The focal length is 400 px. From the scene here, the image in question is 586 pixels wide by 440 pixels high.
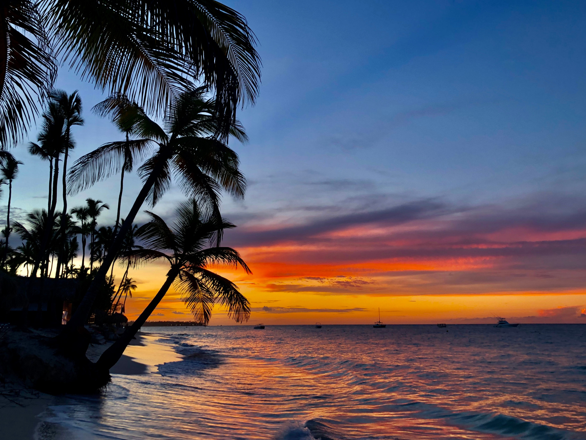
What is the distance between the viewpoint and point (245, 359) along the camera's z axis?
2992 centimetres

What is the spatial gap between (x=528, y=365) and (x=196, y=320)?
22.0 m

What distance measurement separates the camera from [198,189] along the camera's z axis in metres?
12.0

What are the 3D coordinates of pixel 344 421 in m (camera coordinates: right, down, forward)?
(1.26, 4.98, 9.88)

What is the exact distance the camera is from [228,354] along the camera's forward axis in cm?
3551

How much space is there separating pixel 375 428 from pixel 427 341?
182 feet

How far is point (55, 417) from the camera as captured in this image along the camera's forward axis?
21.3 ft

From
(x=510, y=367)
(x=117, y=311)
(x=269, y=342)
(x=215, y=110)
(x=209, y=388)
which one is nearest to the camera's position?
(x=215, y=110)

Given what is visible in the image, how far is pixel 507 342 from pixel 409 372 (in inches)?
1647

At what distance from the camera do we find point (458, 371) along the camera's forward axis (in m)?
21.8

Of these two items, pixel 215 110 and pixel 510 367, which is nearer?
pixel 215 110

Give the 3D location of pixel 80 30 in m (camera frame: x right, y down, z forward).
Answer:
(-2.40, -2.14, 4.41)

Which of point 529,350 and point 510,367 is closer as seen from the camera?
point 510,367

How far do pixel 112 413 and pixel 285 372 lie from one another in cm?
1469

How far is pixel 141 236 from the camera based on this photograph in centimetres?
1310

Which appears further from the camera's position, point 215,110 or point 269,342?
point 269,342

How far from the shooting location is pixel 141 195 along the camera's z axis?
36.0 ft

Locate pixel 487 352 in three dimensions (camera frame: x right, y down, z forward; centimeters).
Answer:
(1735, 1186, 3573)

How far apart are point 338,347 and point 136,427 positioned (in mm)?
42040

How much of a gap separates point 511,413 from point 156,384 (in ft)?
36.0

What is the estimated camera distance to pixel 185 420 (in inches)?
318

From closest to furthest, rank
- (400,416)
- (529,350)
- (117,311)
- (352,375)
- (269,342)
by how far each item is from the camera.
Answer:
(400,416) < (352,375) < (529,350) < (269,342) < (117,311)

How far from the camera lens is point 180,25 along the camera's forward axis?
389 centimetres
